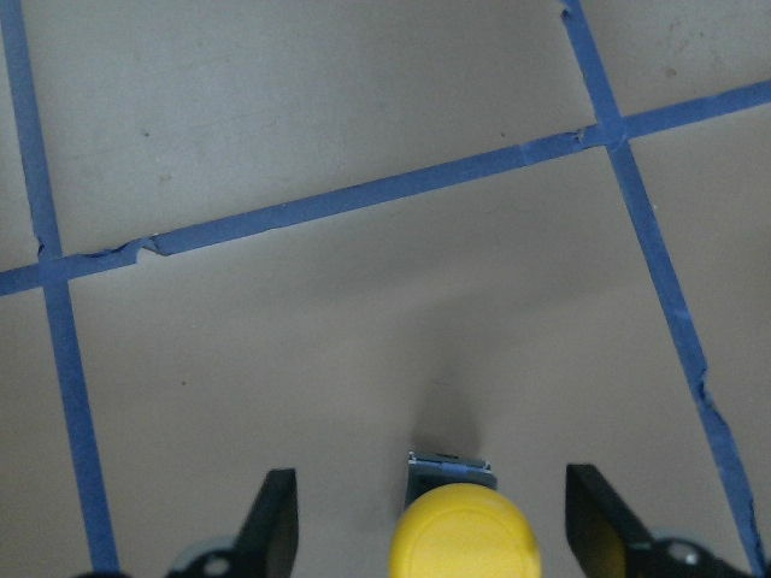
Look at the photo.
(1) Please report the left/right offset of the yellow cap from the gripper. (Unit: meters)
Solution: 0.008 metres right
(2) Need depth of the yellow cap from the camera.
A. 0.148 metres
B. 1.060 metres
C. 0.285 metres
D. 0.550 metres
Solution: A.
